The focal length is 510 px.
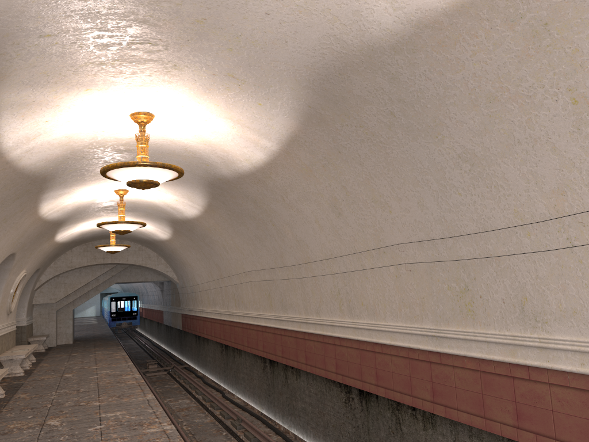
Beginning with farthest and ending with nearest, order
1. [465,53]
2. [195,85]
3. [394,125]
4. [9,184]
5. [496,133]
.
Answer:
[9,184] > [195,85] > [394,125] > [496,133] > [465,53]

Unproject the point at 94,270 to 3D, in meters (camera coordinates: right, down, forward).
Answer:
(-7.93, 1.97, 20.19)

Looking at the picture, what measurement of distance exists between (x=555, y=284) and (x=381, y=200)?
2.17 metres

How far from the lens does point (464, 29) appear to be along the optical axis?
3499 millimetres

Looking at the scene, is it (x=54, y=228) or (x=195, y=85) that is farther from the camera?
(x=54, y=228)

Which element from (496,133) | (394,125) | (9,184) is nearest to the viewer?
(496,133)

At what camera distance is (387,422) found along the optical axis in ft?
21.7

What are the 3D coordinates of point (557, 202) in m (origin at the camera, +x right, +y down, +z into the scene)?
(1.98, -0.14, 3.83)

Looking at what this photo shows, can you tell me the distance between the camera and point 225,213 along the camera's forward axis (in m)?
10.3

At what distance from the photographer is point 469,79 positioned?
12.5 ft

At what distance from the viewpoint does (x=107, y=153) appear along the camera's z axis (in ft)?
26.1

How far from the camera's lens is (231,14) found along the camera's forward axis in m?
4.18

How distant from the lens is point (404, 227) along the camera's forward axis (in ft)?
18.6

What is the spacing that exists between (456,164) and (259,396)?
8.75 m

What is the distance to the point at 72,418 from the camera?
7.58 metres

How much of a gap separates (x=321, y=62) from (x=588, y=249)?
2646 millimetres

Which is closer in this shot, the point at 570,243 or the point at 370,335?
the point at 570,243

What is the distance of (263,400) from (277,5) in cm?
937

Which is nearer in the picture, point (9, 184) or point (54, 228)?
point (9, 184)

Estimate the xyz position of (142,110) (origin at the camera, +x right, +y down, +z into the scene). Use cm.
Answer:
(-188, -136, 630)

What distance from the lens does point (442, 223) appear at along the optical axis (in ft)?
16.6

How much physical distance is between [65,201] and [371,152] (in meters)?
7.49

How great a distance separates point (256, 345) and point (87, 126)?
6.69m
